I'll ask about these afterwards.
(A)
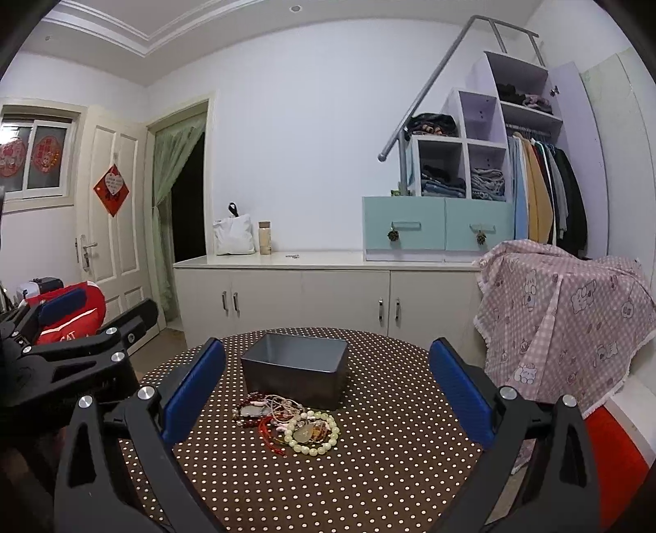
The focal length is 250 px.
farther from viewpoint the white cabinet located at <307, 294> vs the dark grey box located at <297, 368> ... The white cabinet
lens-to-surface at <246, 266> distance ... 1132mm
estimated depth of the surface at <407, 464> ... 203mm
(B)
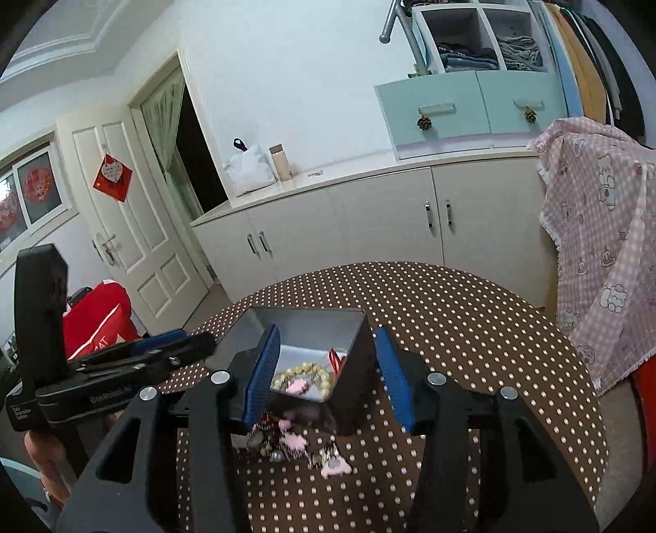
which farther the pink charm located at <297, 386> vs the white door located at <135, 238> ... The white door
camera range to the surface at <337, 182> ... 836mm
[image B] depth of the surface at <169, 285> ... 1771mm
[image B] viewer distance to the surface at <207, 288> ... 2247mm
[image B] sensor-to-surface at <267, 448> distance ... 179mm
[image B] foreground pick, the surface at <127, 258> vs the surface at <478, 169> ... The surface at <478, 169>
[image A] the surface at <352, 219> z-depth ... 1444mm
